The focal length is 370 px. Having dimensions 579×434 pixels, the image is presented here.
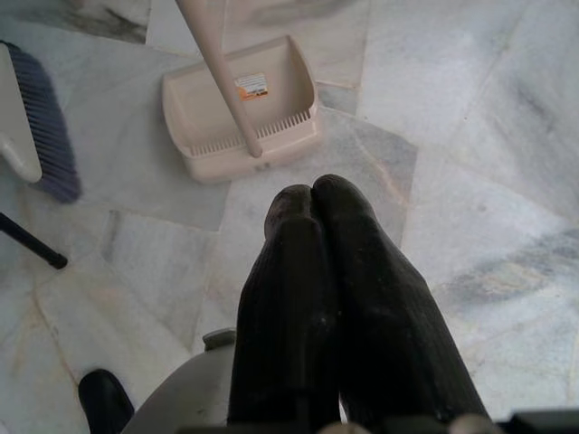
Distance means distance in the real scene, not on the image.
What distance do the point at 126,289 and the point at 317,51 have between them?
55.7 centimetres

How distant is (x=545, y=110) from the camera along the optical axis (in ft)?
2.22

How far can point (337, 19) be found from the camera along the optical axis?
0.70 m

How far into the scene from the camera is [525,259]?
2.104 feet

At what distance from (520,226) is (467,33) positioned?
37.5 centimetres

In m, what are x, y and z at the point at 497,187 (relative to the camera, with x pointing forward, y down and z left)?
(0.659, -0.044, -0.367)

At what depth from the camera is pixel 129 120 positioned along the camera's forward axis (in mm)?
686

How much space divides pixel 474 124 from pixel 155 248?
0.62 m

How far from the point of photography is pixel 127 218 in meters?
0.66

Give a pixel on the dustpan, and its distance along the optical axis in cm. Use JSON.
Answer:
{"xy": [240, 117], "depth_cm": 43.6}

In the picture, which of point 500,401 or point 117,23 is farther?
point 117,23

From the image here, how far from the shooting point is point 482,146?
0.67 metres

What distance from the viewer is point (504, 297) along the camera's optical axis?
634 mm

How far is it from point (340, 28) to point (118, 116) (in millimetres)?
451

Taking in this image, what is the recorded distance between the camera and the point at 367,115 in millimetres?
676

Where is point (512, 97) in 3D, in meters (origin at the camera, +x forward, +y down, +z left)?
(0.681, -0.213, -0.408)

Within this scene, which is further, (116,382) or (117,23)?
(117,23)
